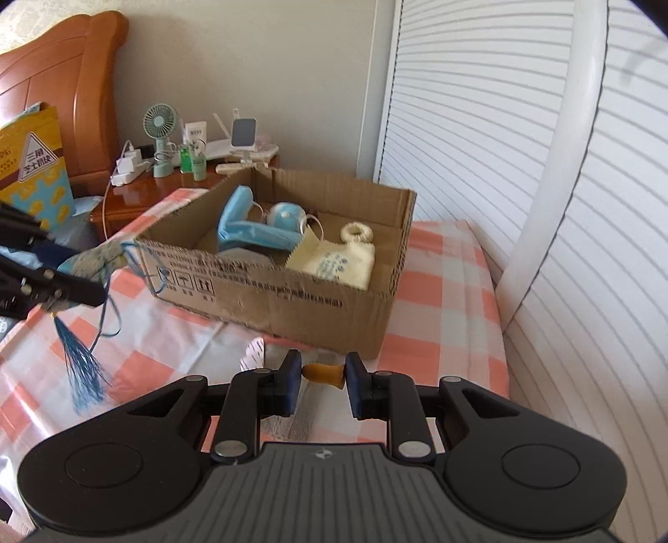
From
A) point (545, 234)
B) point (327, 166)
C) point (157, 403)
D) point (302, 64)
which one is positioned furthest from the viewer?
point (327, 166)

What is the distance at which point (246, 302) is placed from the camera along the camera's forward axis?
0.884 ft

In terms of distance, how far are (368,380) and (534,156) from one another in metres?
0.40

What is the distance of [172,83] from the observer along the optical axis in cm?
76.7

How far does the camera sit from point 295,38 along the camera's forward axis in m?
0.74

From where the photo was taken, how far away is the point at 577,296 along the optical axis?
0.786 feet

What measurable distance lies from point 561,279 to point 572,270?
20 mm

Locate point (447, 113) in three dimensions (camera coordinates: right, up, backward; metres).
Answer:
(0.253, 0.354, -0.530)

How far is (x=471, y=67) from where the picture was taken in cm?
41.3

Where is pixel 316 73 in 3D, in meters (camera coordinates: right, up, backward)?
(-0.024, 0.677, -0.826)

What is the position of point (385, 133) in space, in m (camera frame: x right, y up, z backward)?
(0.200, 0.496, -0.909)

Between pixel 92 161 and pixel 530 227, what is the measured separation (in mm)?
1049

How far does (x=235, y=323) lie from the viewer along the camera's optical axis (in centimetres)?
29.8

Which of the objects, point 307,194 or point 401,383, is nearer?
point 401,383

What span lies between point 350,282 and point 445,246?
19.3 cm

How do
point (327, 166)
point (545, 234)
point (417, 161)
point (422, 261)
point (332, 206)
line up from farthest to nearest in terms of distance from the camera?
point (327, 166)
point (417, 161)
point (332, 206)
point (422, 261)
point (545, 234)

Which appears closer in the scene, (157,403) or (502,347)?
(157,403)

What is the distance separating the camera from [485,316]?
32.2cm

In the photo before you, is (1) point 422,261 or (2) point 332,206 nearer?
(1) point 422,261

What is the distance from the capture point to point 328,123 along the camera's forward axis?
94.2cm

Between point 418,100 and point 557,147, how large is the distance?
516mm

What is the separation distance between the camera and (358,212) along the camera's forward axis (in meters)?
0.45

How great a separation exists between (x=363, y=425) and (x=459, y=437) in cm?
17.2
